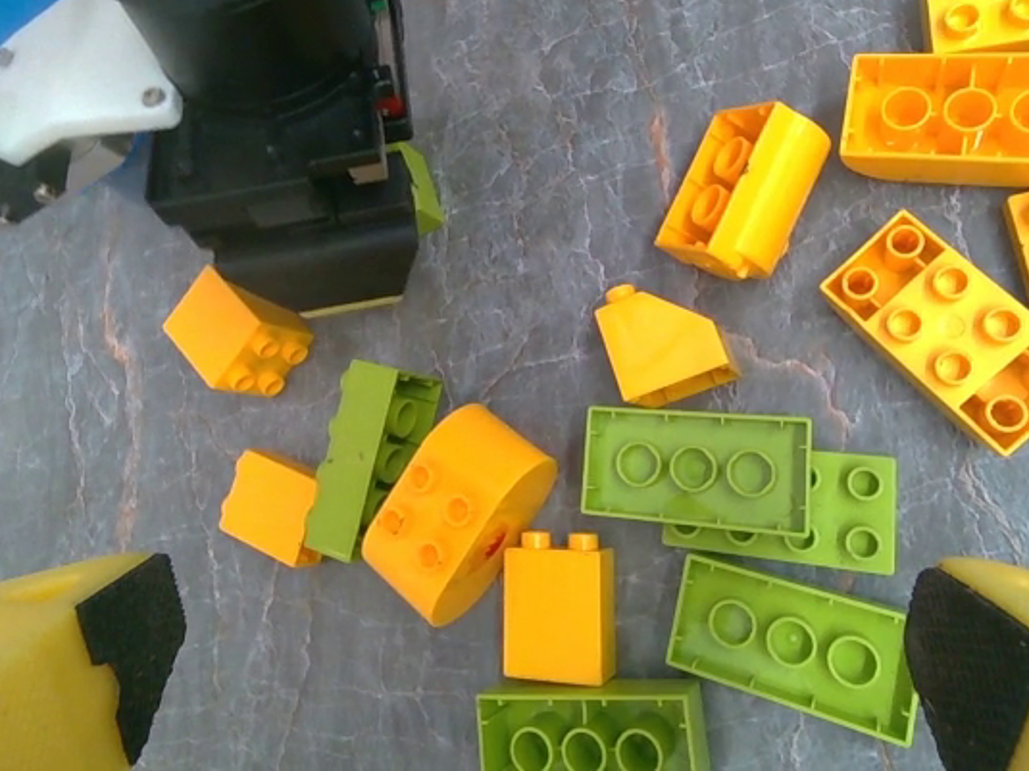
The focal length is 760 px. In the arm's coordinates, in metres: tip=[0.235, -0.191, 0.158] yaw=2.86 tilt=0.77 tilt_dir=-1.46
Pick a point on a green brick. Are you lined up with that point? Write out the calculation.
Green brick: at (816, 650)
Spot straight below the gripper: (717, 536)
Offset right in the image ≈ 0.024 m
Offset up in the image ≈ -0.029 m
Image right, in the arm's axes = (cos(yaw), sin(yaw)) = (cos(2.86), sin(2.86)) = (-0.961, 0.278)
Image up, in the arm's axes = (-sin(yaw), cos(yaw)) = (-0.278, -0.961)
Move = offset right × image right + offset up × image up = 0.024 × (-0.961, 0.278) + (-0.029) × (-0.278, -0.961) = (-0.015, 0.035) m
Target = tip + move = (0.235, -0.191) + (-0.015, 0.035) = (0.220, -0.156) m
Length of the move = √((-0.015)² + 0.035²) = 0.038 m
Lined up (within 0.02 m)? 0.038 ≥ 0.02, so no
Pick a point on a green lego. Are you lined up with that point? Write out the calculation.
Green lego: at (624, 723)
Spot straight below the gripper: (717, 536)
Offset right in the image ≈ -0.029 m
Offset up in the image ≈ -0.051 m
Image right, in the arm's axes = (cos(yaw), sin(yaw)) = (cos(2.86), sin(2.86)) = (-0.961, 0.278)
Image up, in the arm's axes = (-sin(yaw), cos(yaw)) = (-0.278, -0.961)
Move = offset right × image right + offset up × image up = -0.029 × (-0.961, 0.278) + (-0.051) × (-0.278, -0.961) = (0.042, 0.041) m
Target = tip + move = (0.235, -0.191) + (0.042, 0.041) = (0.277, -0.150) m
Length of the move = √(0.042² + 0.041²) = 0.059 m
Lined up (within 0.02 m)? 0.059 ≥ 0.02, so no
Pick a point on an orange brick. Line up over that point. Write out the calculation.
Orange brick: at (268, 502)
Spot straight below the gripper: (717, 536)
Offset right in the image ≈ -0.160 m
Offset up in the image ≈ 0.011 m
Image right, in the arm's axes = (cos(yaw), sin(yaw)) = (cos(2.86), sin(2.86)) = (-0.961, 0.278)
Image up, in the arm's axes = (-sin(yaw), cos(yaw)) = (-0.278, -0.961)
Move = offset right × image right + offset up × image up = -0.160 × (-0.961, 0.278) + 0.011 × (-0.278, -0.961) = (0.151, -0.055) m
Target = tip + move = (0.235, -0.191) + (0.151, -0.055) = (0.386, -0.246) m
Length of the move = √(0.151² + (-0.055)²) = 0.161 m
Lined up before the move (within 0.02 m)? 0.161 ≥ 0.02, so no
